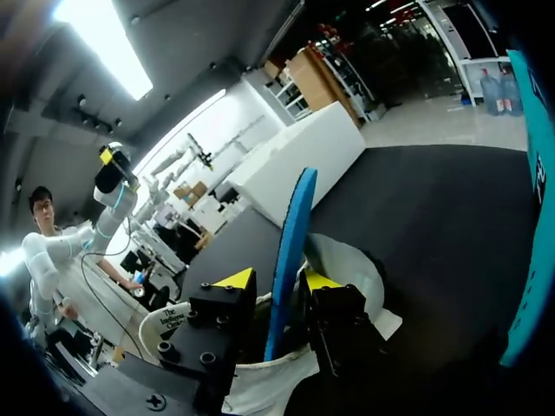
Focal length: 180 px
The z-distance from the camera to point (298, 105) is 4.5 meters.
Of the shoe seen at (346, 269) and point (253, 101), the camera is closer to the shoe seen at (346, 269).
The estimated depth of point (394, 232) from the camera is 0.2 meters.
